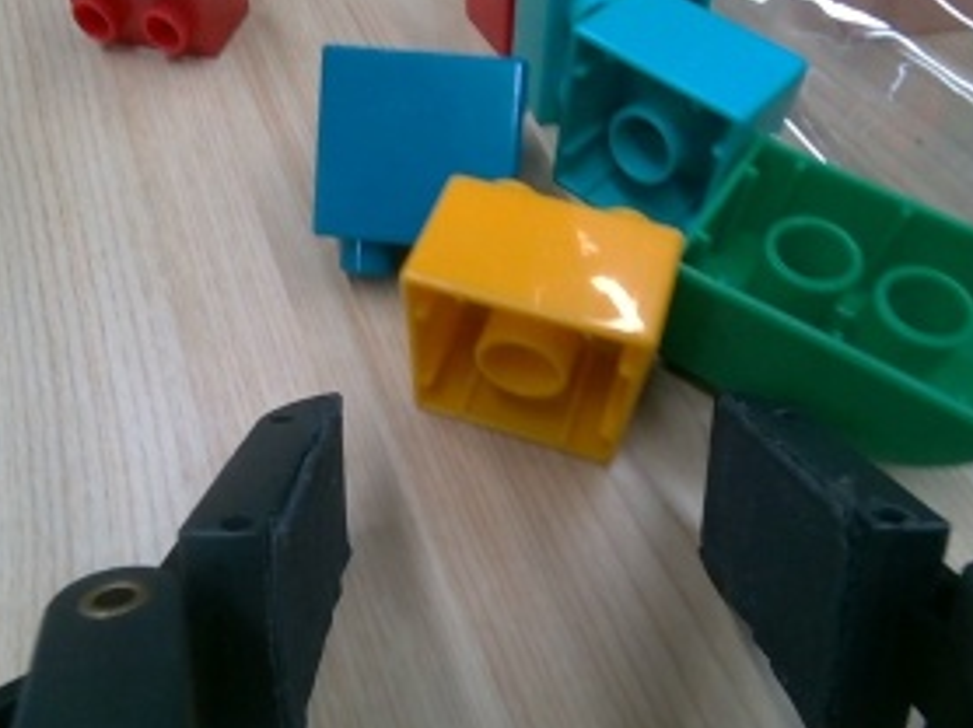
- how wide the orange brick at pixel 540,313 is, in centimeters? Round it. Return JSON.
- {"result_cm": 3}
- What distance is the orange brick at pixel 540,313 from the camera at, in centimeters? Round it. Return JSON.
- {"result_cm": 9}
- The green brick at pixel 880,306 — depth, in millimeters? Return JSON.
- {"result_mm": 99}
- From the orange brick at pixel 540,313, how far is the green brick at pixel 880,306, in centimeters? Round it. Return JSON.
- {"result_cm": 5}
